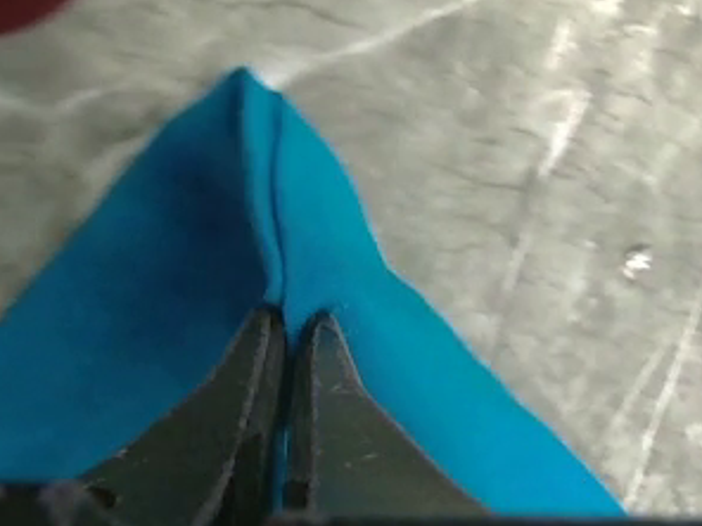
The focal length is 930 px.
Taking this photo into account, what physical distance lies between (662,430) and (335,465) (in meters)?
0.29

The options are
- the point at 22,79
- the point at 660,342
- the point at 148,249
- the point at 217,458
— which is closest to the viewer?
the point at 217,458

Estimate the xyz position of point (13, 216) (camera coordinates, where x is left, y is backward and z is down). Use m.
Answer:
(0.073, -0.199, -0.010)

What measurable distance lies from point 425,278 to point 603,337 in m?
0.09

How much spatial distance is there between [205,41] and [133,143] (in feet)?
0.10

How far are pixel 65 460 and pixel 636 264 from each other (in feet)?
0.67

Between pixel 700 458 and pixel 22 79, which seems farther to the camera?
pixel 700 458

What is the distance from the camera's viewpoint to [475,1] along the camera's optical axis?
25.8 cm

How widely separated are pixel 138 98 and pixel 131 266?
0.04 m

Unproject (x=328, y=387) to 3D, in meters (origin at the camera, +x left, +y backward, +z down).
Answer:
(0.003, -0.107, 0.014)

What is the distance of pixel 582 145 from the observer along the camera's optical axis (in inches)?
11.61

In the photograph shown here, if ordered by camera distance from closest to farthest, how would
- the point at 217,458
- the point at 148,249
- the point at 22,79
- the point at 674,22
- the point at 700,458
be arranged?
the point at 217,458 → the point at 22,79 → the point at 148,249 → the point at 674,22 → the point at 700,458

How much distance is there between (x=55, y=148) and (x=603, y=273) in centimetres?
18.9

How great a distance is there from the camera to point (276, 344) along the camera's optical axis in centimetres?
12.5

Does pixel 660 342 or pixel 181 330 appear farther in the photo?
pixel 660 342

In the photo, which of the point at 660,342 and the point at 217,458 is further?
the point at 660,342

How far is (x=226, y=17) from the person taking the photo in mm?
217

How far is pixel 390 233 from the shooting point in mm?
258

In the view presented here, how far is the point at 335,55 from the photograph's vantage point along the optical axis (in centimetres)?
23.6

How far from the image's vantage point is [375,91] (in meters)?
0.24

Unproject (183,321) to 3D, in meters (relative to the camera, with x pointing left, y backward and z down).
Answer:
(0.039, -0.218, 0.013)

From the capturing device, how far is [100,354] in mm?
211

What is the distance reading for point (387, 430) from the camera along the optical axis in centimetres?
9.5
